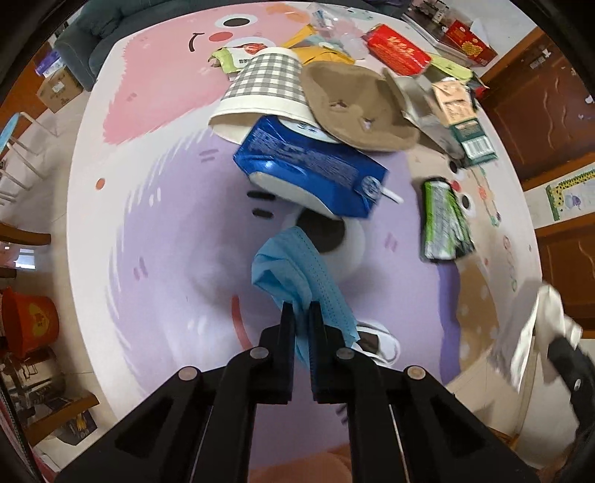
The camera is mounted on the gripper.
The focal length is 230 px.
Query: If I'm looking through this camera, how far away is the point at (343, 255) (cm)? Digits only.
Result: 17.9
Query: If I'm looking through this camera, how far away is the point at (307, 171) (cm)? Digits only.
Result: 14.2
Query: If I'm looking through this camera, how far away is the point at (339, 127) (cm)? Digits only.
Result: 14.5
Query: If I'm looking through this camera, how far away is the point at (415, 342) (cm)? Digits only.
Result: 17.9
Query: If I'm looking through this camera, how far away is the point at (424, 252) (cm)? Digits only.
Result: 19.1
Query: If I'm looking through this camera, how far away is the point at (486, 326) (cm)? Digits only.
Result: 19.7
